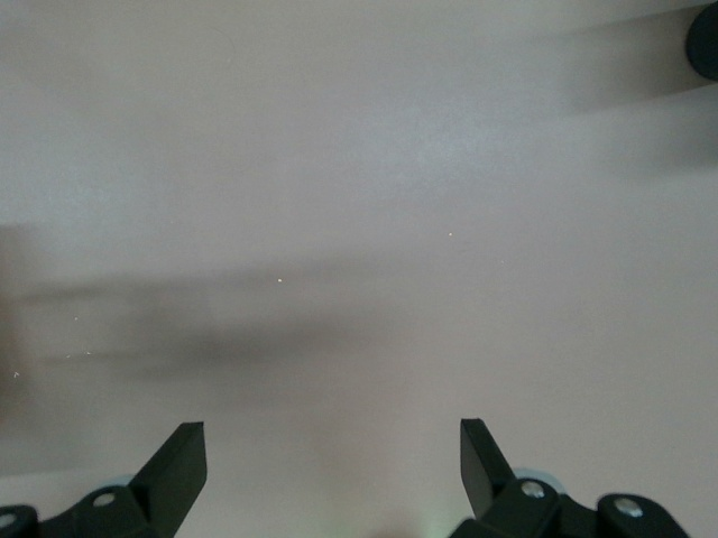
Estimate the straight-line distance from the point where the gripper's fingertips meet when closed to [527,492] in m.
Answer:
0.078

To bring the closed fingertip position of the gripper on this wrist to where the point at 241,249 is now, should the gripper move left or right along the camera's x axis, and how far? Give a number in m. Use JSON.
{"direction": "left", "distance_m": 0.158}

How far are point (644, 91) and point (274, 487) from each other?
768 millimetres

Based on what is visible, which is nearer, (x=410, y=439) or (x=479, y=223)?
(x=479, y=223)

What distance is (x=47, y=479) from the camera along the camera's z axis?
2.260 feet

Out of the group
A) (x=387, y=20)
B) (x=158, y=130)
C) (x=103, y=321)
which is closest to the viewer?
(x=387, y=20)

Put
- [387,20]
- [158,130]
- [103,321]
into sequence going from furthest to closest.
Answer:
[103,321]
[158,130]
[387,20]

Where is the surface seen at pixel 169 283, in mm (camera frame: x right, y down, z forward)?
(-277, 18, 624)

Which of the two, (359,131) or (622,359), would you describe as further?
(622,359)

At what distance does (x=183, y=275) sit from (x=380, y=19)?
0.437 m

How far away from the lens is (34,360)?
0.653m

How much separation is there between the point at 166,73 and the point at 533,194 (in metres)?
0.517

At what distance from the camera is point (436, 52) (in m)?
0.555

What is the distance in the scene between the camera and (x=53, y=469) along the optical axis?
2.248 ft

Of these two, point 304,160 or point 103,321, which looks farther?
point 103,321

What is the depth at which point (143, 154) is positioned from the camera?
23.37 inches

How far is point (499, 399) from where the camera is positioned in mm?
634

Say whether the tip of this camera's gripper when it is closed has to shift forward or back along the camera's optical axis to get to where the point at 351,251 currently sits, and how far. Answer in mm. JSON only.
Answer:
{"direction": "forward", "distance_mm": 442}

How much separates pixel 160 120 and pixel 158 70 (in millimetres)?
65

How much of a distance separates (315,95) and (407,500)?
0.611 meters

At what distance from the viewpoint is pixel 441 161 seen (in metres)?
0.580

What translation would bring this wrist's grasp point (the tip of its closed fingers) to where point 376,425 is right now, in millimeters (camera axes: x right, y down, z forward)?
(33, 172, 486)

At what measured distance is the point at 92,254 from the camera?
24.46 inches

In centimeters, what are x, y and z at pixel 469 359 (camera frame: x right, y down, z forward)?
(15.5, 12.8, 62.6)

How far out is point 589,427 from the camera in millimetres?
636

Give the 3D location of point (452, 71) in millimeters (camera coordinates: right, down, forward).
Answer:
(118, -259, 559)

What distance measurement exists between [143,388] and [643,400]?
0.742 meters
